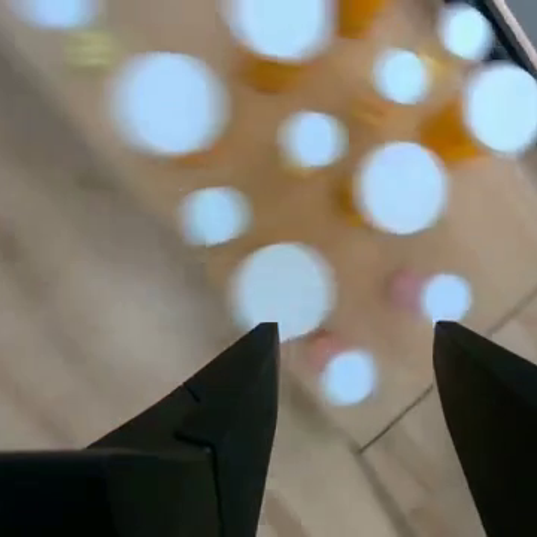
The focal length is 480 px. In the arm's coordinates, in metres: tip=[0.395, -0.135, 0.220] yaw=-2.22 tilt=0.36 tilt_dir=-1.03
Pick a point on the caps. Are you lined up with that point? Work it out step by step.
Caps: pixel (282, 287)
Spot straight below the gripper: (316, 301)
Offset right in the image ≈ -0.015 m
Offset up in the image ≈ 0.007 m
Image right, in the arm's axes = (cos(yaw), sin(yaw)) = (cos(-2.22), sin(-2.22)) = (-0.605, -0.797)
Image up, in the arm's axes = (-sin(yaw), cos(yaw)) = (0.797, -0.605)
Move = offset right × image right + offset up × image up = -0.015 × (-0.605, -0.797) + 0.007 × (0.797, -0.605) = (0.015, 0.008) m
Target = tip + move = (0.395, -0.135) + (0.015, 0.008) = (0.410, -0.127) m
Length of the move = √(0.015² + 0.008²) = 0.017 m
Lined up (within 0.02 m)? 0.017 < 0.02, so yes
